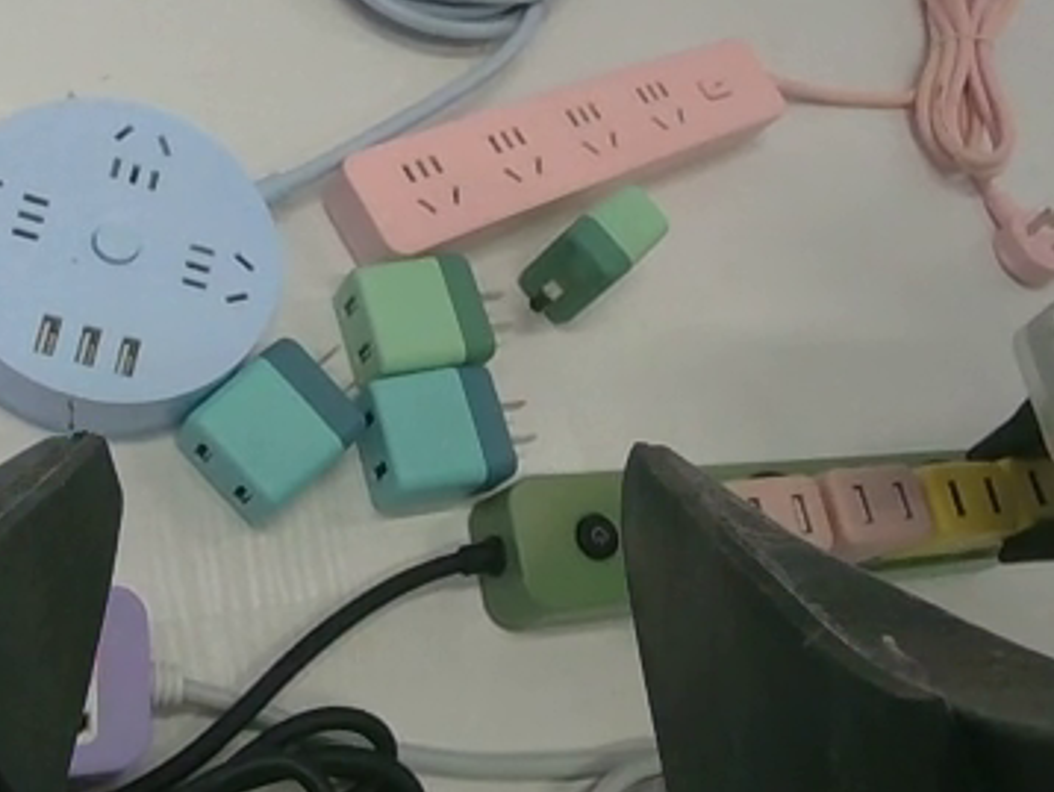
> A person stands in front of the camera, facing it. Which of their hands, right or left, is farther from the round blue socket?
left
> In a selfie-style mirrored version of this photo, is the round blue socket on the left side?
no
